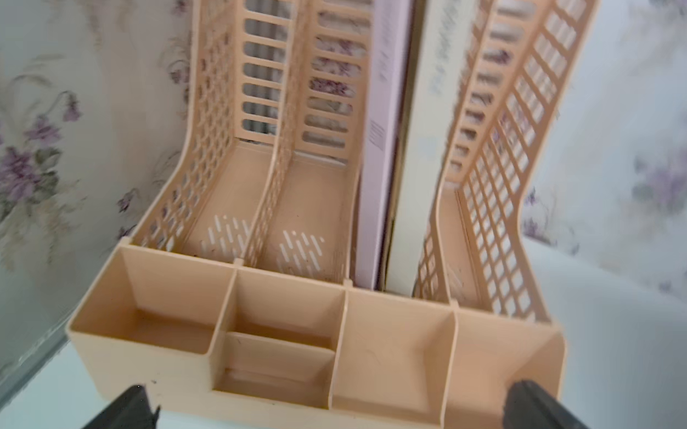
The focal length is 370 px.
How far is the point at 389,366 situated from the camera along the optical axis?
30.3 centimetres

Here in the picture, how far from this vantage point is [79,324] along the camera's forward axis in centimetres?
22.0

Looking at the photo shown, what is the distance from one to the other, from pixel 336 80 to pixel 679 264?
0.504 m

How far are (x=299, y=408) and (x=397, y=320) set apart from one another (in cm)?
9.4

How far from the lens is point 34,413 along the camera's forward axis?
0.253 m

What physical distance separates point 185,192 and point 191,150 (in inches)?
1.45

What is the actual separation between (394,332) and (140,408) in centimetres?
23.7

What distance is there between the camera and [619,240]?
51.4 centimetres

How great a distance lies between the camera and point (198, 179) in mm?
366

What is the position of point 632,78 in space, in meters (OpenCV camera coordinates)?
(0.321, -0.142, 0.412)

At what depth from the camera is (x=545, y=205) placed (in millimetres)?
521

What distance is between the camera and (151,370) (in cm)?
24.3

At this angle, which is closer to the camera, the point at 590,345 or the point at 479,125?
the point at 590,345

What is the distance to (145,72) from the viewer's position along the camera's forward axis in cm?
33.9

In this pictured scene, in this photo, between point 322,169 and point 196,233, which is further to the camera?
point 322,169

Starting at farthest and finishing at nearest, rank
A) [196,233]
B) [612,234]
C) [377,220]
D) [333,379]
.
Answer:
[612,234] > [196,233] > [333,379] > [377,220]

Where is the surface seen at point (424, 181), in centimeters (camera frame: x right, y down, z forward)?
(4.8, -1.9, 21.9)

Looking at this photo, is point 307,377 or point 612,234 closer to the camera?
point 307,377

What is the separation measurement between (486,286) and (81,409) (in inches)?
13.88

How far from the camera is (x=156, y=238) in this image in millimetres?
292

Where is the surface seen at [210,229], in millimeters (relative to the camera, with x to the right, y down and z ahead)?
(-132, 13, 364)

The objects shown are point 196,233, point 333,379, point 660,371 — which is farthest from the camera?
point 660,371

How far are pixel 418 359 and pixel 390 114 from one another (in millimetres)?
202
